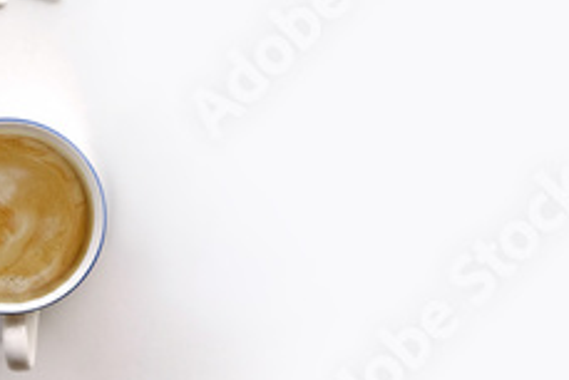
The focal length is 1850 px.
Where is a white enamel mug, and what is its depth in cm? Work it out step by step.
Position in the image: (33, 306)
Endpoints: (1, 117), (28, 368)
Span in pixels = sqrt((28 - 1)^2 + (368 - 117)^2) = 252 px
Physical span: about 10.6 cm
Distance from the camera = focal length * physical span / span in pixels = 1850 * 10.6 / 252 = 77.8 cm
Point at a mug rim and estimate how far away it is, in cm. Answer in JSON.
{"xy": [26, 304], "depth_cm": 79.0}
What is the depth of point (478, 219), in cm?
83.7
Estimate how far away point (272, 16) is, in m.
0.831
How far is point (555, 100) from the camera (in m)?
0.841
